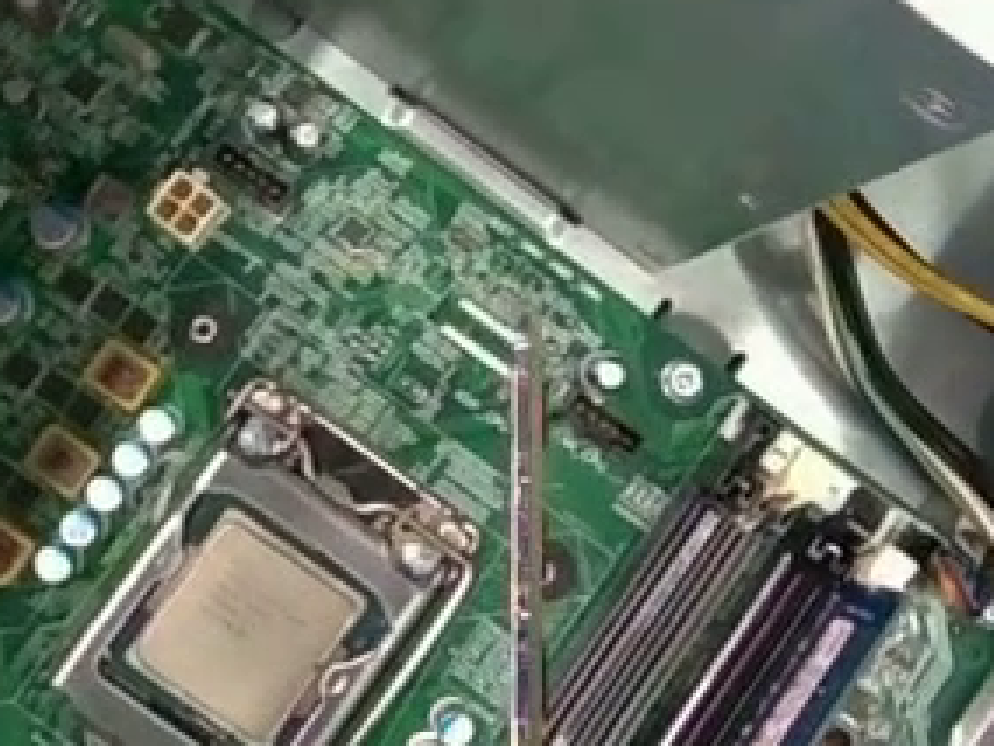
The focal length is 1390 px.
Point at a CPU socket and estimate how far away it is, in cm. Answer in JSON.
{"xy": [278, 597], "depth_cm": 24.1}
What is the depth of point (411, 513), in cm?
24.8
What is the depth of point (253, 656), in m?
0.239
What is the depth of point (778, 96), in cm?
15.3
